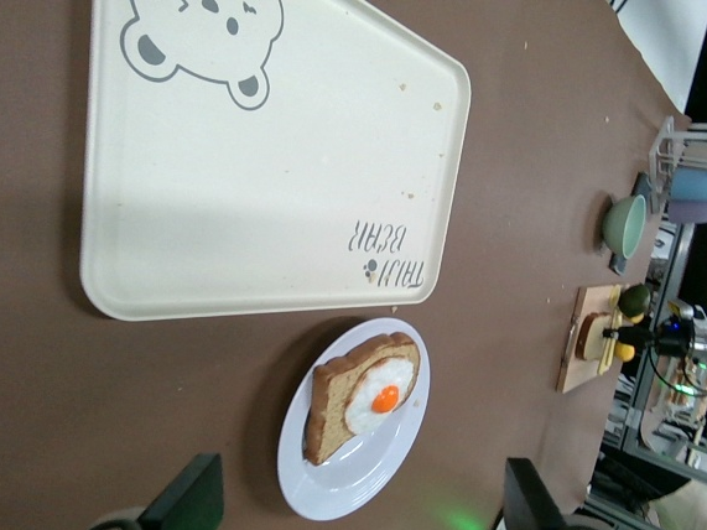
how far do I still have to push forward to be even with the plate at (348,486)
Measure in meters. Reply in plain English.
Projected onto the approach axis, the distance from the fingertips to the plate at (348,486) comes to 0.340 meters.
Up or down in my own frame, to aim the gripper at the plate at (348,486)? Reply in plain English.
In the gripper frame, the vertical direction toward the plate at (348,486) is down.
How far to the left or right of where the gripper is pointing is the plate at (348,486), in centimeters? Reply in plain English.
Seen from the wrist camera, the plate at (348,486) is offset from the fingertips by 4.1 centimeters to the left.
